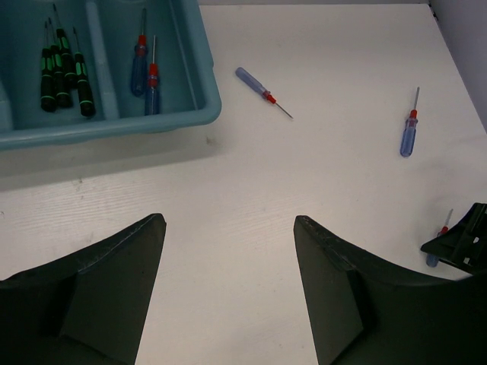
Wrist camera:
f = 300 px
Does aligning the hand with the green-banded screwdriver located at (48, 94) involve moving right? Yes or no? Answer: No
Is the blue screwdriver located at (139, 66) left or right of the robot hand? Answer: left
Determine if the end effector, advanced 4.3 inches along its pointing direction, would still be short of the green-banded screwdriver located at (48, 94). Yes or no? Answer: Yes
In this picture, how far from the camera is the blue screwdriver located at (139, 66)? I need it in inches. Answer: 17.3
